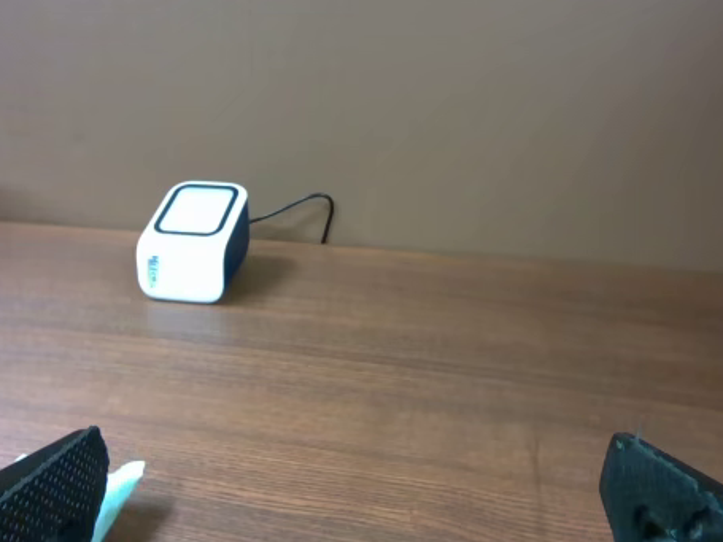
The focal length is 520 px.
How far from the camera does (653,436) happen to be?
35.1cm

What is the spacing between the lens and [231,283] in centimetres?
53.6

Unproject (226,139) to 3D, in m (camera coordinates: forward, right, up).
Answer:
(0.599, -0.158, 0.154)

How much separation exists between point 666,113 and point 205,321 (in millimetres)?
499

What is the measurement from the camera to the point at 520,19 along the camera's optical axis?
0.50 metres

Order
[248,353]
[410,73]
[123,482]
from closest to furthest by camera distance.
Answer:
[123,482] → [248,353] → [410,73]

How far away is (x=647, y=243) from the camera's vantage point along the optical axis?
0.58m

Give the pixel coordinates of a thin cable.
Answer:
(329, 210)

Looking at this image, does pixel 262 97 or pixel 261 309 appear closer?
pixel 261 309

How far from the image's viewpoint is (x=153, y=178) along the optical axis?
63.6 cm

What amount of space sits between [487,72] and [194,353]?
395 millimetres

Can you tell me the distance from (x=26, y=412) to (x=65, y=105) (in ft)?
1.33

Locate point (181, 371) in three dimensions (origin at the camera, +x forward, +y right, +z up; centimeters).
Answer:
(40.7, -14.3, -8.0)

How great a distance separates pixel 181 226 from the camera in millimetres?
501

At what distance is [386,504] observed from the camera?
0.30m

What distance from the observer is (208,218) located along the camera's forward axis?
1.675 feet

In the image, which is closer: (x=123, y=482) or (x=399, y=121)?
(x=123, y=482)
